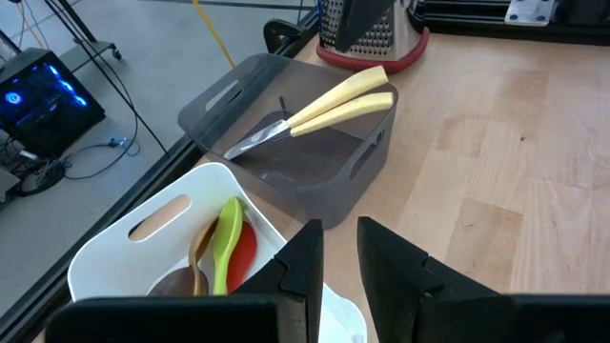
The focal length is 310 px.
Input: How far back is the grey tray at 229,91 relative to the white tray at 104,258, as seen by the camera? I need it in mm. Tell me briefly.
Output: Just about 123 millimeters.
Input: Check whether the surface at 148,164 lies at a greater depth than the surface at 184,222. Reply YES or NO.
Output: YES.
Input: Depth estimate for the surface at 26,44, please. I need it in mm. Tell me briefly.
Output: Around 2518 millimeters.
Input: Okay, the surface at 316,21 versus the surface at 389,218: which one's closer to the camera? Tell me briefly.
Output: The surface at 389,218, by the look of it.
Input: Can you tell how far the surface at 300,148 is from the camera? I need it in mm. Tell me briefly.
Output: Approximately 366 millimeters.
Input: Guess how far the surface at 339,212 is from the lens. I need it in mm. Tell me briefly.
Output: 282 millimeters.
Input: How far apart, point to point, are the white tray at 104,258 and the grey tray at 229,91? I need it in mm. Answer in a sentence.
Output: They're about 215 millimeters apart.
